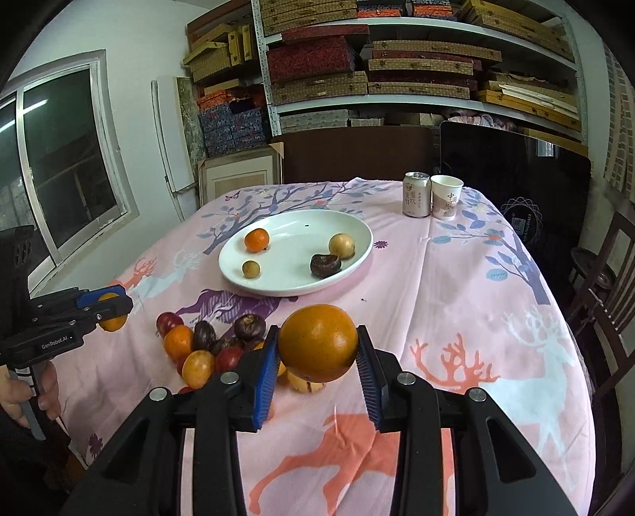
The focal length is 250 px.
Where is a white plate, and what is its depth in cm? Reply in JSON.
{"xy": [298, 235], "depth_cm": 47.0}
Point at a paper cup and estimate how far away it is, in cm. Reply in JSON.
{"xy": [446, 187], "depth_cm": 41.5}
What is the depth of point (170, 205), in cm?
135.1
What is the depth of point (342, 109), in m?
1.129
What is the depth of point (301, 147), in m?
1.236
